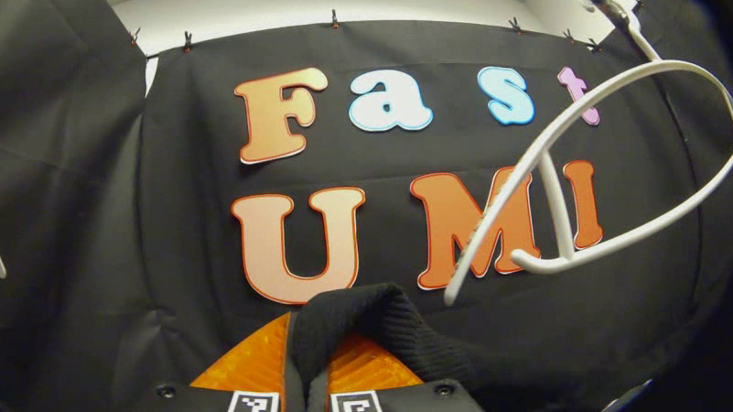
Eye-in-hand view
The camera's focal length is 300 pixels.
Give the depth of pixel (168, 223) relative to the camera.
It's about 629 mm away.
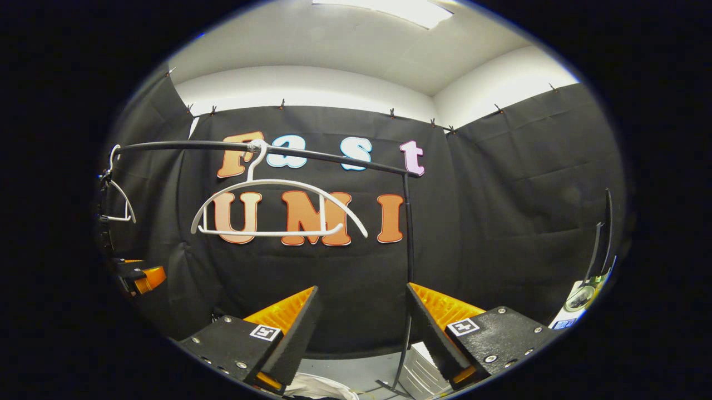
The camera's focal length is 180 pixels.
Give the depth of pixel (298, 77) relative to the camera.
It's about 1473 mm away.
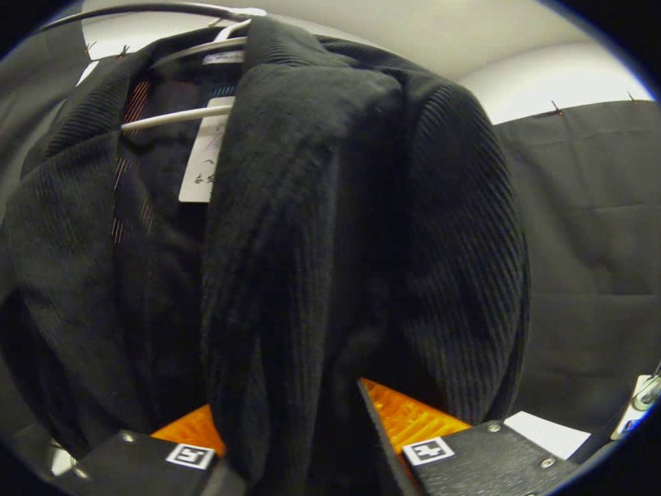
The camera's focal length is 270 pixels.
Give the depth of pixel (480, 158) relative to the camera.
It's about 99 mm away.
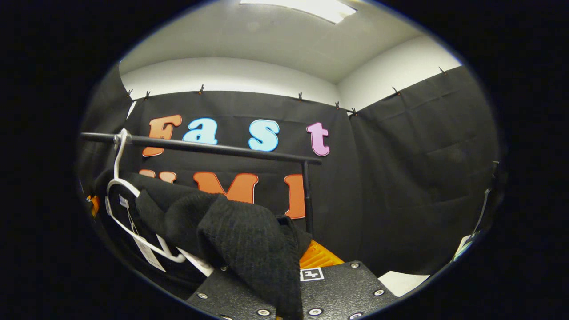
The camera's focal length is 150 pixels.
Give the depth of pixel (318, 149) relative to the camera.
It's about 956 mm away.
